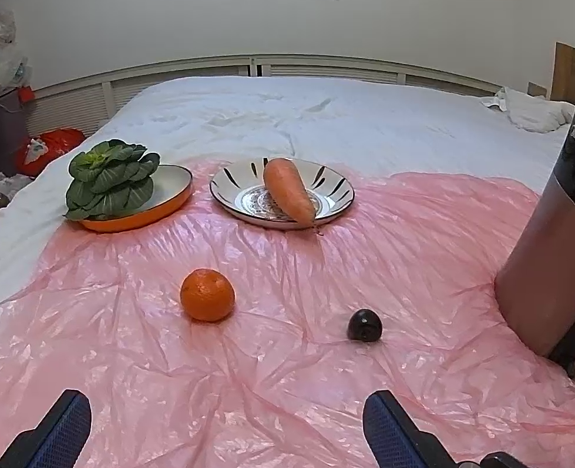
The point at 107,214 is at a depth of 410 millimetres.
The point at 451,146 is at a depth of 740 millimetres.
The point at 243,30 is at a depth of 1669 millimetres.
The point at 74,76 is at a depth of 1636 millimetres.
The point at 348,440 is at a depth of 200 millimetres.
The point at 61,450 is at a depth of 68 millimetres.
